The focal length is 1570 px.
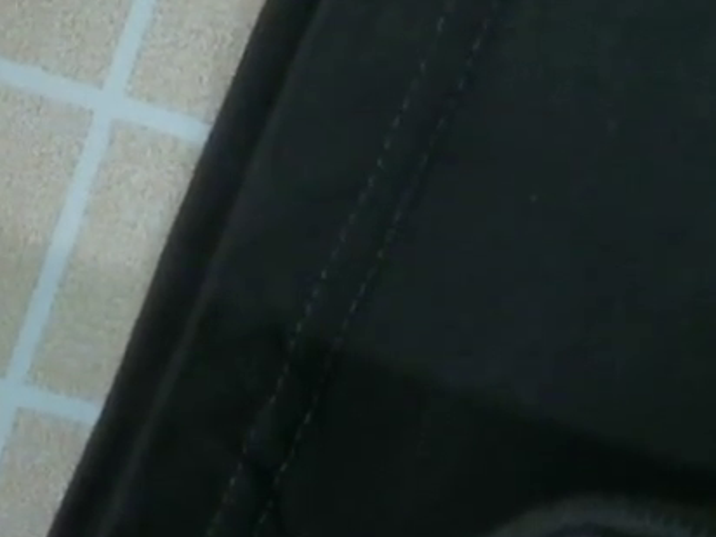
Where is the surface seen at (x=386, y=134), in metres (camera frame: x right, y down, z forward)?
(0.003, -0.016, 0.188)

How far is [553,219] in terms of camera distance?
0.191m

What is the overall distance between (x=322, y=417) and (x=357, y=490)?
10mm

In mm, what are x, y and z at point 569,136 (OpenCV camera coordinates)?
(24, -15, 190)

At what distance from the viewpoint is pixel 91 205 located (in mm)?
195

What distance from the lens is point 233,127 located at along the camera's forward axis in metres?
0.195

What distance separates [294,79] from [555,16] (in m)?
0.031

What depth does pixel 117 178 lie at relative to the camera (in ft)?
0.641

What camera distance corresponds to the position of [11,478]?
199mm

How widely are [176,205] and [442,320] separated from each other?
0.120 feet

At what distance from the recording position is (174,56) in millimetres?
194

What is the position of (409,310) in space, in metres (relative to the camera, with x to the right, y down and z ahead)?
(0.006, 0.005, 0.191)

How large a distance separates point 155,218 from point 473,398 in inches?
1.78

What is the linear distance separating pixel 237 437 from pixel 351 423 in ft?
0.048

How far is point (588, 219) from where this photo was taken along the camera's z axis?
19.2cm

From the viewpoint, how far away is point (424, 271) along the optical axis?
7.49 inches

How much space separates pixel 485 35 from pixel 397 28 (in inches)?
0.40

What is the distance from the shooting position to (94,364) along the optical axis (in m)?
0.200
